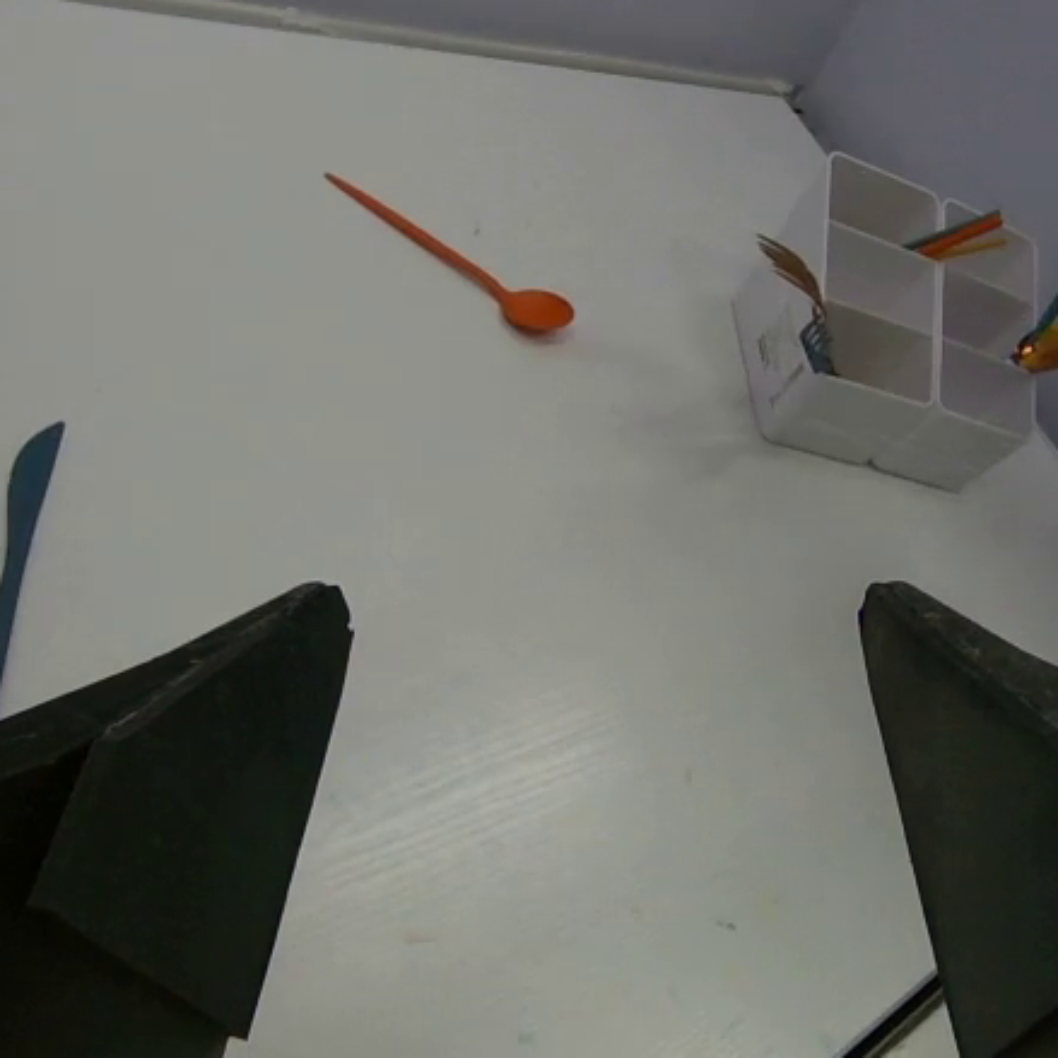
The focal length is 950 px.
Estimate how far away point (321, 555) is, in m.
0.43
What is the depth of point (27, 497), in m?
0.38
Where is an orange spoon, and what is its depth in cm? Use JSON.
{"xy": [454, 263], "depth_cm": 58.2}
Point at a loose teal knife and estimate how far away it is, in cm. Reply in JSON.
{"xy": [13, 565], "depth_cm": 36.6}
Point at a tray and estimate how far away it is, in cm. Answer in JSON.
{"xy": [876, 396], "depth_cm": 59.5}
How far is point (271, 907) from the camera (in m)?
0.12
